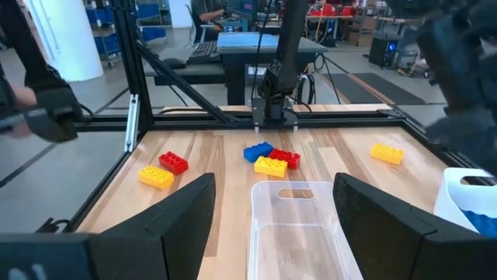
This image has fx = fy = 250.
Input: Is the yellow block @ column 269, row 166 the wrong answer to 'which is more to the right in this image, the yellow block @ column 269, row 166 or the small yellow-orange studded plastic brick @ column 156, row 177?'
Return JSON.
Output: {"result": "no"}
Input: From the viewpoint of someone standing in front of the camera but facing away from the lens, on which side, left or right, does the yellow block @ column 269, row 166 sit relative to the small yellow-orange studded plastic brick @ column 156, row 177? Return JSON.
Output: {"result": "right"}
